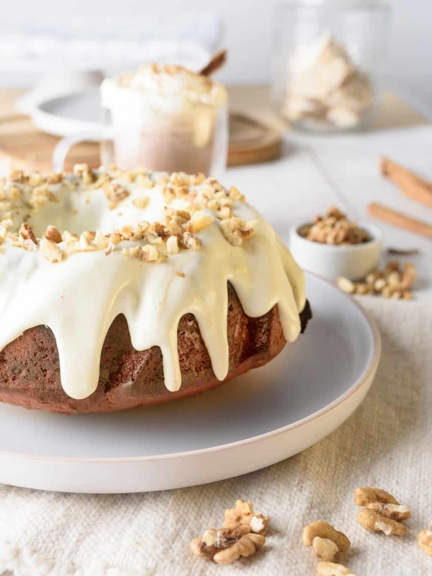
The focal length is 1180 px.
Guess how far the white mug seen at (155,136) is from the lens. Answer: 32.6 in
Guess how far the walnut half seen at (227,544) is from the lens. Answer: 21.3 in
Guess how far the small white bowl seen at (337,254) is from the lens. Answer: 31.3 in
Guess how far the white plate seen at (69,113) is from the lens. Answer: 41.6 in
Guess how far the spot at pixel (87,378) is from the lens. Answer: 22.4 in
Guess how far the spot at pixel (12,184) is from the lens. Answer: 26.0 in
